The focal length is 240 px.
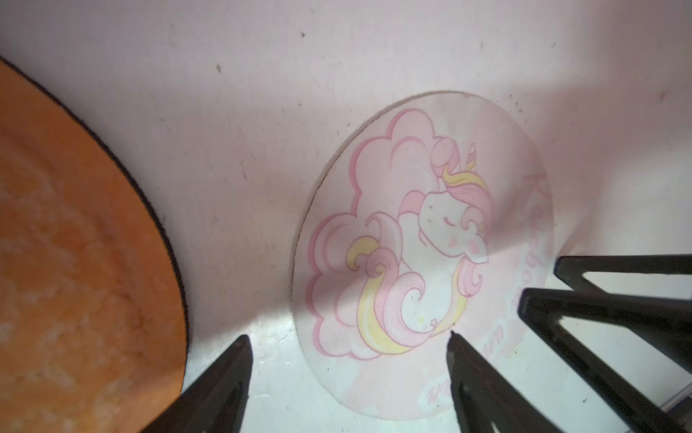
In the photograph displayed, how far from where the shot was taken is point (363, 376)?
0.14 metres

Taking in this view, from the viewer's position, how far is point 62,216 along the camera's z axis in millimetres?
80

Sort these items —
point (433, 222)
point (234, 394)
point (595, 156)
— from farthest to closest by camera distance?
point (595, 156)
point (433, 222)
point (234, 394)

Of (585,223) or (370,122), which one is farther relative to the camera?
(585,223)

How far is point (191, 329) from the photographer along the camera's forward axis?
4.04 inches

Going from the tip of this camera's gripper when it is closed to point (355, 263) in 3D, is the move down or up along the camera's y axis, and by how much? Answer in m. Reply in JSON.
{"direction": "up", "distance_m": 0.026}

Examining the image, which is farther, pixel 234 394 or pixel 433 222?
pixel 433 222

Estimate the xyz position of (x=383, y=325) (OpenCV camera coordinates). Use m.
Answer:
(0.021, 0.058, 0.135)

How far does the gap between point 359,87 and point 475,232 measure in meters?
0.10

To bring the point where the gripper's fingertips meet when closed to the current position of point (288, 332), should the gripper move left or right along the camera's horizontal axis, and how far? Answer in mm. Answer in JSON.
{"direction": "left", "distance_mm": 28}

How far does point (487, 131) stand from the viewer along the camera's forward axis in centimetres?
13.9

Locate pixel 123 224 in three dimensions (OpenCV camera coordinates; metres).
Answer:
(-0.079, 0.004, 0.086)

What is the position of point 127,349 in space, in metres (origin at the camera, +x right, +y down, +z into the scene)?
(-0.083, 0.048, 0.092)

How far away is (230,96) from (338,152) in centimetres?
4.9

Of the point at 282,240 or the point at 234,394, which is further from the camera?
the point at 282,240

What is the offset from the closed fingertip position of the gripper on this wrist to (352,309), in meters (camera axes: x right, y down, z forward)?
(0.003, -0.003, 0.032)

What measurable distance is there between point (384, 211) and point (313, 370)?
0.09 meters

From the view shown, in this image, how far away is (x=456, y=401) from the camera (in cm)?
8.7

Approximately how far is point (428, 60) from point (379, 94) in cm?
3.2

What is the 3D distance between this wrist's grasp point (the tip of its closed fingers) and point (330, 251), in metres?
0.04

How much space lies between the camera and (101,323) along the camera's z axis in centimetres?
8.8

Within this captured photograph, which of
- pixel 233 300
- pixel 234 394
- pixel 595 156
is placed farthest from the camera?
pixel 595 156

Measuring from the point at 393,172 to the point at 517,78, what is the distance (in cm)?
9.5

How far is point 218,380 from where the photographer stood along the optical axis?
0.236ft

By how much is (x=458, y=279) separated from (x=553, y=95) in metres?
0.12

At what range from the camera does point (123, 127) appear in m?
0.09

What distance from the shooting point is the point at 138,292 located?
90 millimetres
